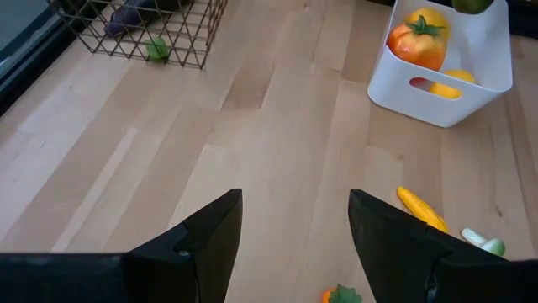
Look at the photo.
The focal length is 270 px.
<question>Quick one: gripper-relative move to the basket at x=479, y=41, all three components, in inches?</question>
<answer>11.4 inches to the right, 3.0 inches up, 12.8 inches forward</answer>
